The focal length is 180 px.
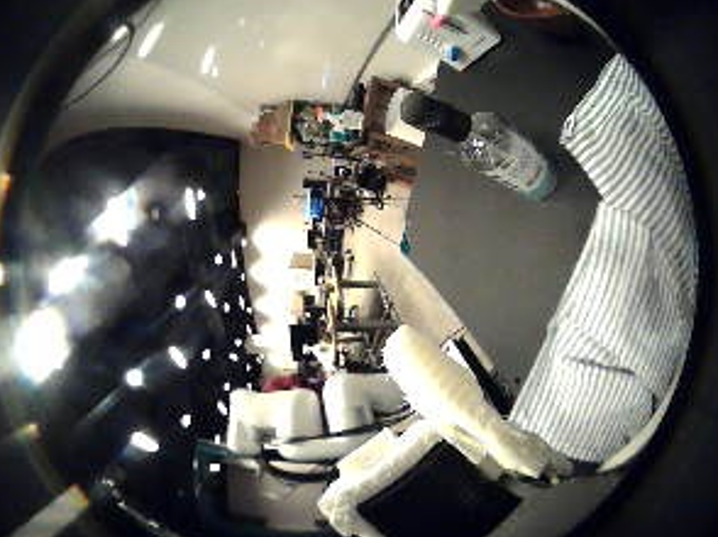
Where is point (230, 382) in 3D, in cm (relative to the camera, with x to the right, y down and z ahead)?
(-418.6, 374.7, 461.0)

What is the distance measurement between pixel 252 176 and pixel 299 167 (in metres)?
1.506

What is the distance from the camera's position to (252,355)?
6.653 metres

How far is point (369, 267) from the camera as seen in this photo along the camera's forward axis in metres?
3.311

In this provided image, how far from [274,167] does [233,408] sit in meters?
5.957

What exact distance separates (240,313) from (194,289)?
2613 mm

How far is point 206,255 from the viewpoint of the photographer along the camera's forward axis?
150.33 inches

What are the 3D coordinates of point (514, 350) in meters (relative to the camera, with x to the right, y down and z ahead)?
(0.240, 0.128, 0.214)

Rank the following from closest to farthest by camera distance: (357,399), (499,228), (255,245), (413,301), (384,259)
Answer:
(499,228) < (357,399) < (413,301) < (384,259) < (255,245)

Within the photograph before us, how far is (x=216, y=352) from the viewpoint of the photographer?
4.113 meters

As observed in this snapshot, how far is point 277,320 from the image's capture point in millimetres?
6646

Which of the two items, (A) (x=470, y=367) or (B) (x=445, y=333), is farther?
(B) (x=445, y=333)

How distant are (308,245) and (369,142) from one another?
4808 mm

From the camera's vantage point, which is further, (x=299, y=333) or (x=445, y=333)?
(x=299, y=333)

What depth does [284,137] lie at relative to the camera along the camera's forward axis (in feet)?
5.338

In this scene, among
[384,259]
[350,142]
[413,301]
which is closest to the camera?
[350,142]

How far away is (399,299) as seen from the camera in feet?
7.162

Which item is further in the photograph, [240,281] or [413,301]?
[240,281]

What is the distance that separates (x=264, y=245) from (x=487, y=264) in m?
6.359

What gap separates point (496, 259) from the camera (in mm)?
267

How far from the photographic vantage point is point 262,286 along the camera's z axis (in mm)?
6214

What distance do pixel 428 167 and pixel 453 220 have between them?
0.201 meters

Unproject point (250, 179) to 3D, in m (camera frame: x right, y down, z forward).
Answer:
(-3.347, -2.731, 4.765)
